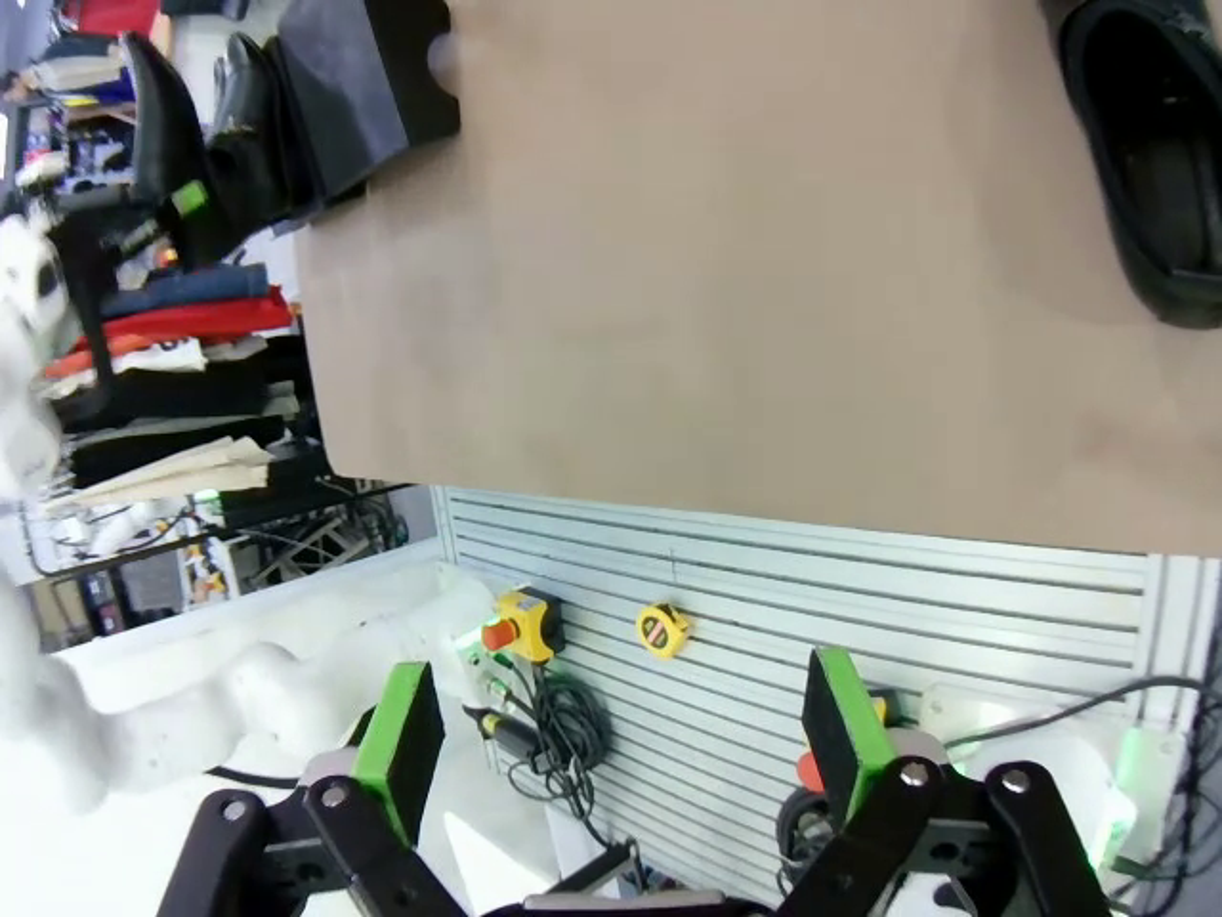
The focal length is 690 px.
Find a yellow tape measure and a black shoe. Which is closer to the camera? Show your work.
Yellow tape measure: pixel (663, 629), depth ≈ 75.9 cm
Black shoe: pixel (1138, 58), depth ≈ 19.0 cm
Compare the depths: 19.0 < 75.9
Closer: black shoe
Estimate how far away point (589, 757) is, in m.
0.919
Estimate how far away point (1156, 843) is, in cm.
37.8
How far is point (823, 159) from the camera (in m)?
0.378
